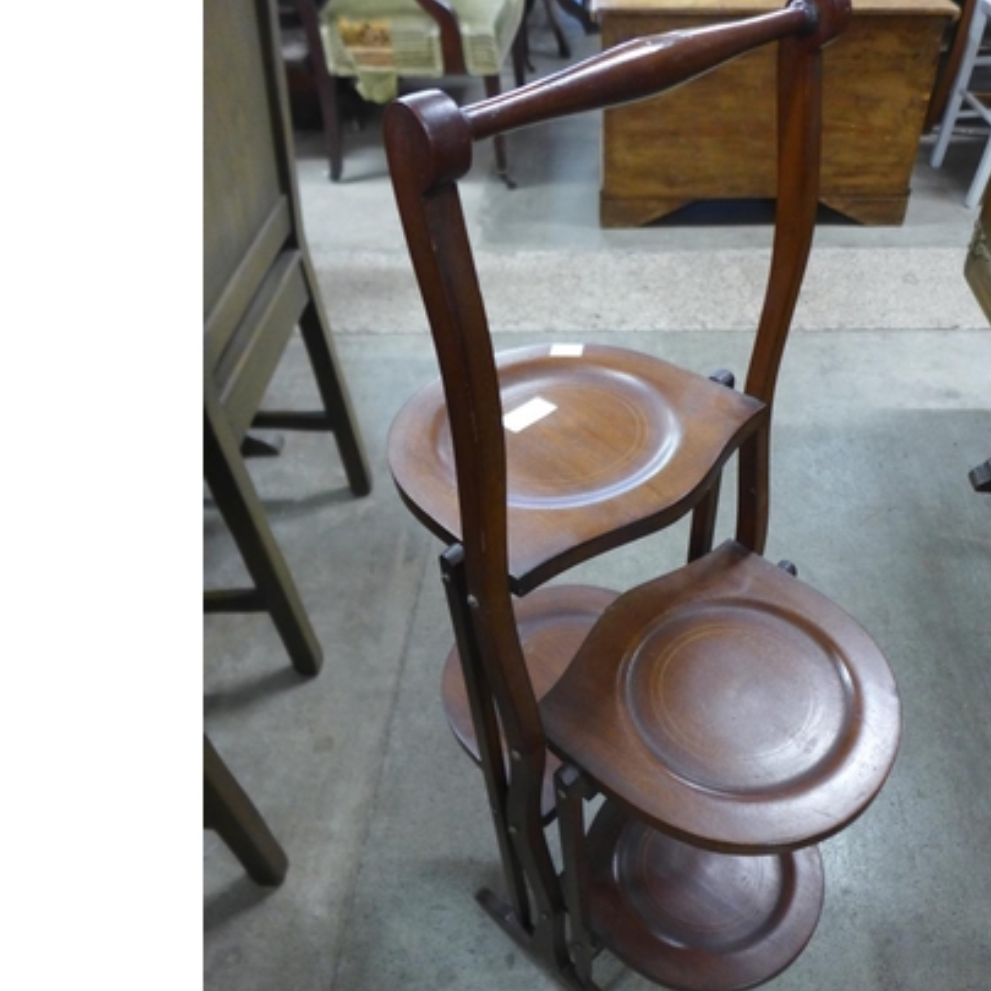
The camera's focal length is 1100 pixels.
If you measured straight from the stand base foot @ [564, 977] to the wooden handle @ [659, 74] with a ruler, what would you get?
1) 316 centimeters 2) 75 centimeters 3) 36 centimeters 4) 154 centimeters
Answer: 2
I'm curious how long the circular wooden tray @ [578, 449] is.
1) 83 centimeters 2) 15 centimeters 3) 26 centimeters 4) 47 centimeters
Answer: 3
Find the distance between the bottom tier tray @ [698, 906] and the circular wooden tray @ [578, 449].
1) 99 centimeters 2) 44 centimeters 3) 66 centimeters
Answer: 2
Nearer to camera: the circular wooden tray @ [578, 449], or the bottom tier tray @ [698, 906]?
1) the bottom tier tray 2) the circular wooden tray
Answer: 2
